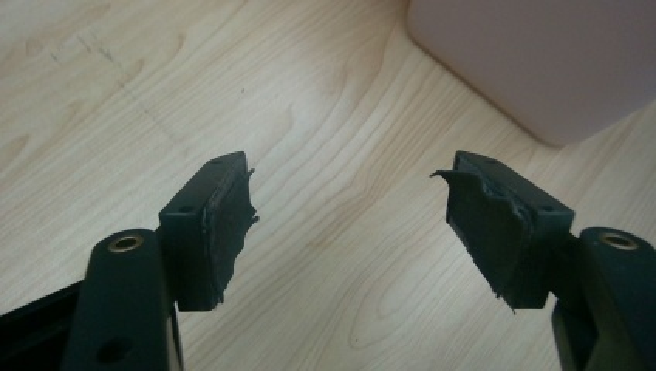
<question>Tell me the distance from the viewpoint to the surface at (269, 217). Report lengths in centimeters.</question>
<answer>~19.4cm.</answer>
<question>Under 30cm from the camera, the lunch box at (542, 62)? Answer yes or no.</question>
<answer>Yes.</answer>
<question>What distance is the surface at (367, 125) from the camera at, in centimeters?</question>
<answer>~21.9cm.</answer>
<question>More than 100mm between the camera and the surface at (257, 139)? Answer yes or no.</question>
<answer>Yes.</answer>
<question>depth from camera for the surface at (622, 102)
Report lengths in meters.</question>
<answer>~0.173m.</answer>
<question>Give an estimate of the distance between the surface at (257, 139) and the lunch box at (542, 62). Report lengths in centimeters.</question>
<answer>~16.9cm.</answer>
